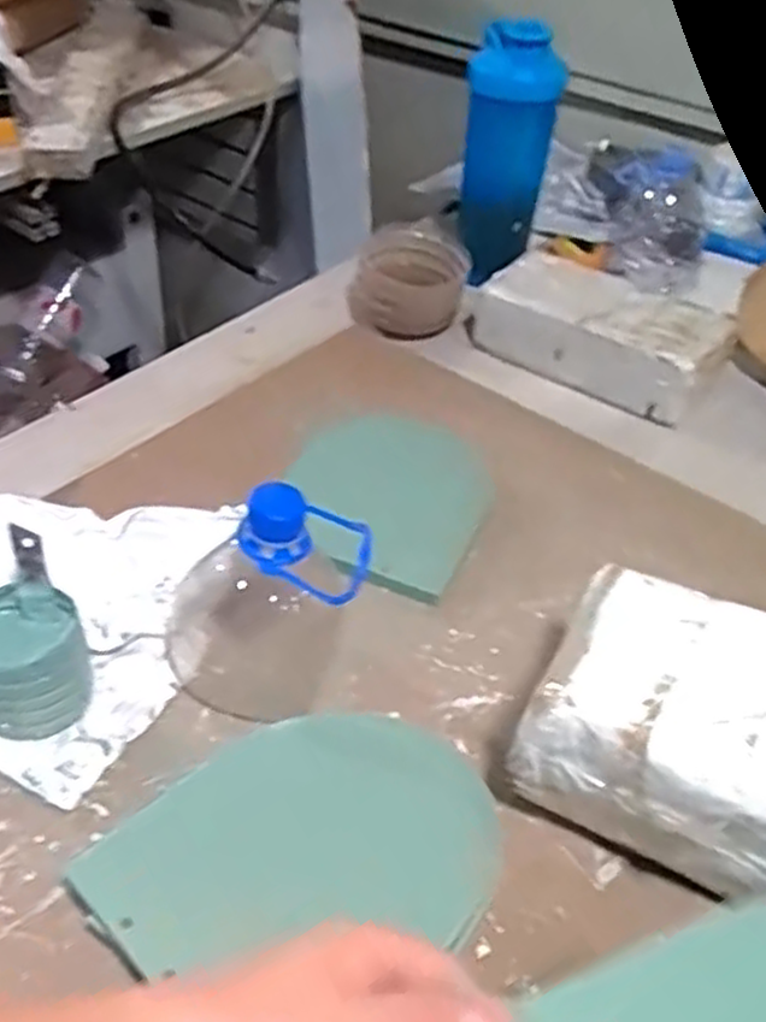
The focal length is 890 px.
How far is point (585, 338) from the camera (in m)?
0.76
